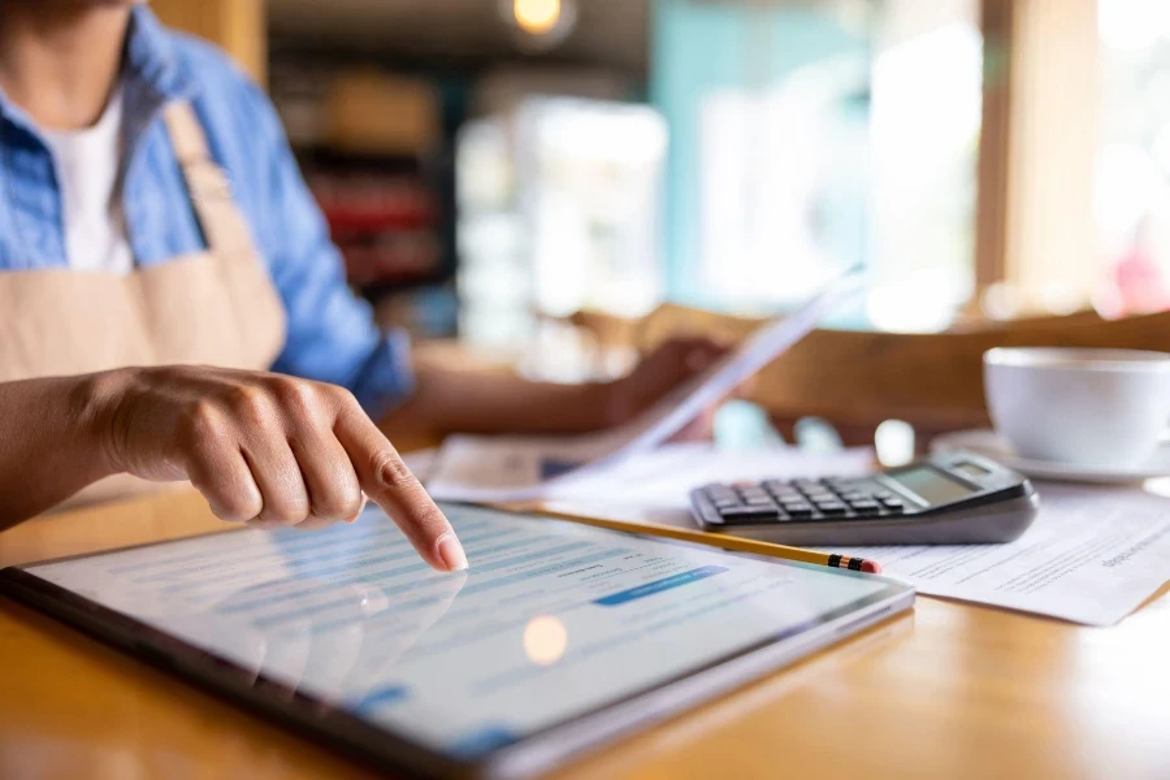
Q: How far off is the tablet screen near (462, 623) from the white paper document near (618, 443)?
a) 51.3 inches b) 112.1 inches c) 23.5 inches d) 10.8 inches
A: d
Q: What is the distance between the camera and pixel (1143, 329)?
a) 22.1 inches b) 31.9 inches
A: b
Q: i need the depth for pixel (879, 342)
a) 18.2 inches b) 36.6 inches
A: b
